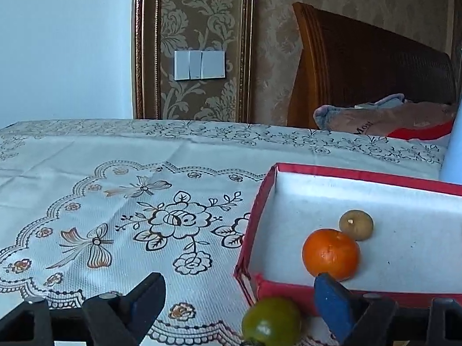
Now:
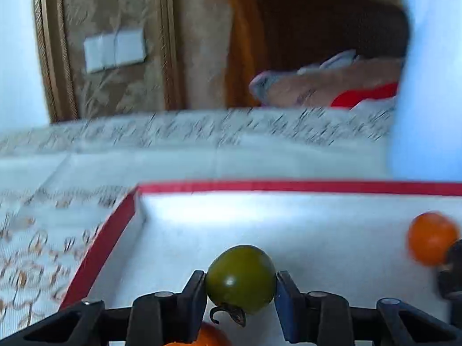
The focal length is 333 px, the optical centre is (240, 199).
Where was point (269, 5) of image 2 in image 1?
[335, 43]
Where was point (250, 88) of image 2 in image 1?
[313, 116]
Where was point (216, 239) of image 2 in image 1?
[333, 209]
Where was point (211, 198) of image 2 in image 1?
[330, 181]
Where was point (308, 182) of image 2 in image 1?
[396, 178]
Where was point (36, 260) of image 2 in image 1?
[186, 209]
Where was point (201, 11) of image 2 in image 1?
[275, 41]
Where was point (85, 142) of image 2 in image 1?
[193, 136]
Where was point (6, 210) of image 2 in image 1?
[136, 174]
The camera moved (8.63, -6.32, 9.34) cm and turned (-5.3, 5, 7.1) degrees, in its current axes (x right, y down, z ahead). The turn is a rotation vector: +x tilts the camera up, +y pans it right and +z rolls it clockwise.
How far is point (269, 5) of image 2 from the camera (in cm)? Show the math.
Match in image 1: (335, 43)
Lens distortion: too large to triangulate
Depth by eye ≈ 108.2 cm
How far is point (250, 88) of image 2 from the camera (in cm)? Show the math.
Match in image 1: (313, 116)
Lens distortion: too large to triangulate
Depth by eye ≈ 109.5 cm
